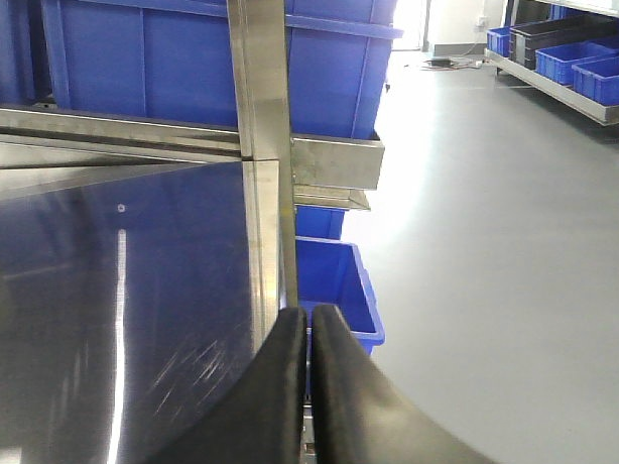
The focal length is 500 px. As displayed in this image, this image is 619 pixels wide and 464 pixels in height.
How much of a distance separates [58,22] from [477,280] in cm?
147.3

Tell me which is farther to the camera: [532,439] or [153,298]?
[532,439]

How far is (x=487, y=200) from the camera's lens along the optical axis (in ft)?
7.401

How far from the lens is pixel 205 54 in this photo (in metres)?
0.650

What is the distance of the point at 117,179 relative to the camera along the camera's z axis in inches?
22.71

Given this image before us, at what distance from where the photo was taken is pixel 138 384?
0.307 meters

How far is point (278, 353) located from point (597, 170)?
2828 millimetres

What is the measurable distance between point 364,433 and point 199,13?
24.98 inches

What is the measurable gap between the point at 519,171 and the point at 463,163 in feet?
0.906

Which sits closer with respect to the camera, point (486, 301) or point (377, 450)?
point (377, 450)

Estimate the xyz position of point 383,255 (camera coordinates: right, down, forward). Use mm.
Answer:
(275, 88, 1863)

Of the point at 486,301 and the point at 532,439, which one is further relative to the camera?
the point at 486,301

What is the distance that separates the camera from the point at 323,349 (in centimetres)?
9.5

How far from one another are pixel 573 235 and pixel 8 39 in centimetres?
195.7

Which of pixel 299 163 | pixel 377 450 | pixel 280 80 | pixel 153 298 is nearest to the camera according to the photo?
pixel 377 450

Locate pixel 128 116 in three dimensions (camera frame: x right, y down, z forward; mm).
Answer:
(-240, -153, 660)

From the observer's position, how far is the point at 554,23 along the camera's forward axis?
11.740ft

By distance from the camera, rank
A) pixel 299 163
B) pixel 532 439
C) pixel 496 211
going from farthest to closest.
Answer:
pixel 496 211, pixel 532 439, pixel 299 163

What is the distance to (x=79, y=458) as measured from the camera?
10.81 inches

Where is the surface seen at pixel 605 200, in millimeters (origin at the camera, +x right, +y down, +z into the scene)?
(1306, -141, 2231)

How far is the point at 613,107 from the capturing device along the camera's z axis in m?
2.710

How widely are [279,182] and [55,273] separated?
0.289 metres

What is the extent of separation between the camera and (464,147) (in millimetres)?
2844
